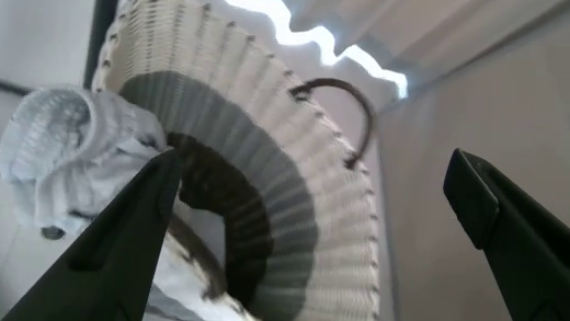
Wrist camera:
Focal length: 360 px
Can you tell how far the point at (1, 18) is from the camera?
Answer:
77.5 centimetres
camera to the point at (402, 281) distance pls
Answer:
104.4 centimetres
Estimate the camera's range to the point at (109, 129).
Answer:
27.2 centimetres
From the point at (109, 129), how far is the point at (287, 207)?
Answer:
46.0 centimetres
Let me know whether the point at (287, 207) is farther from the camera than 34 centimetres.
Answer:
yep
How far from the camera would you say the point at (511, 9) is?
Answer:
106.5 centimetres
